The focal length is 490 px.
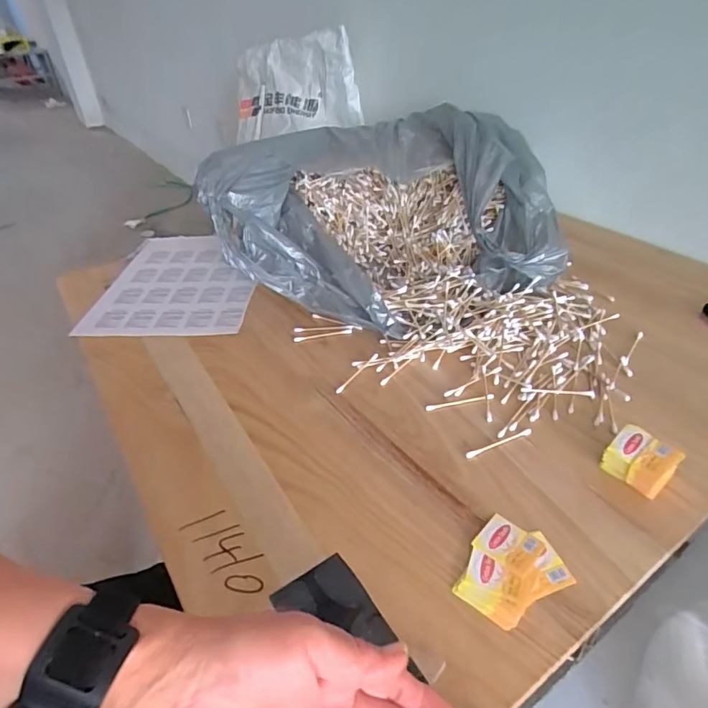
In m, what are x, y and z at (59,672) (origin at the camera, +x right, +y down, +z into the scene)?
(-0.127, 0.138, 0.212)

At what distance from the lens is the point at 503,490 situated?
1.360 ft

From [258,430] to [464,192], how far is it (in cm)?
43.6

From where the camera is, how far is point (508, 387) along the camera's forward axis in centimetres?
50.5

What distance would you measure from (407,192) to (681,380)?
1.472 ft

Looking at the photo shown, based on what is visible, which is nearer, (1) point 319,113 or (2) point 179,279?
(2) point 179,279

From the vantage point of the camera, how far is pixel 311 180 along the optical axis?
0.740 meters

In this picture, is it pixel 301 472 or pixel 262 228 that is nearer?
pixel 301 472

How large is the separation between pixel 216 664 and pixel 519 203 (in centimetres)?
61.2

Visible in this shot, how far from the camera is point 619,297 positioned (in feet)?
2.061

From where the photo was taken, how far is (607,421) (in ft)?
1.524

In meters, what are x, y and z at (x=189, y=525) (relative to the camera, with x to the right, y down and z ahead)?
(-0.133, 0.139, 0.396)

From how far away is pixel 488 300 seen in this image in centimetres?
59.1

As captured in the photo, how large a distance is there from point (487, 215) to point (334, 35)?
546 millimetres

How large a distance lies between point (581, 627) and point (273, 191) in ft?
1.989

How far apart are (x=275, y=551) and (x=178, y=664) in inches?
5.71

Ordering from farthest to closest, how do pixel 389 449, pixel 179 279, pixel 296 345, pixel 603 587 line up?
1. pixel 179 279
2. pixel 296 345
3. pixel 389 449
4. pixel 603 587

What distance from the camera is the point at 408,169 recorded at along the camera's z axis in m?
0.743

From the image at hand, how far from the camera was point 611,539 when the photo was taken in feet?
1.240

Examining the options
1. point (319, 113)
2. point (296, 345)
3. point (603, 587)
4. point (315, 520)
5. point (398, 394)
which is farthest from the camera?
point (319, 113)

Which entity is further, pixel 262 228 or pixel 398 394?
pixel 262 228

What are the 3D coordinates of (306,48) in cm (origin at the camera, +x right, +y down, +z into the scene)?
(-9.6, -62.3, 99.8)

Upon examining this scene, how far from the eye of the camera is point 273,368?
1.822ft
